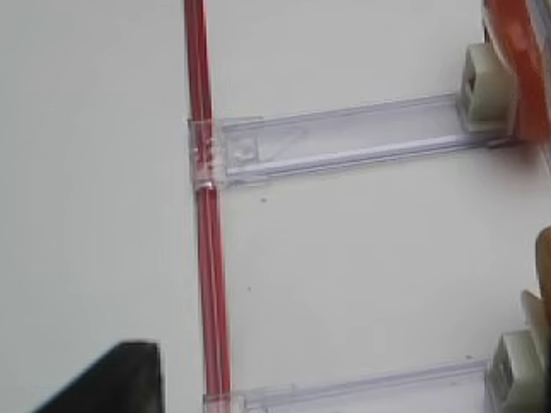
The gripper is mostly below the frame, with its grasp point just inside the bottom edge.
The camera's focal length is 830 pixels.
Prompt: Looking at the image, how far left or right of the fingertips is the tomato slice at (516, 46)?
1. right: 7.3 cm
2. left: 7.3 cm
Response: 1

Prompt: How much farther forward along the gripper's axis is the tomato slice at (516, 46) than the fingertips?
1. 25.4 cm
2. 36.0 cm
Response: 1

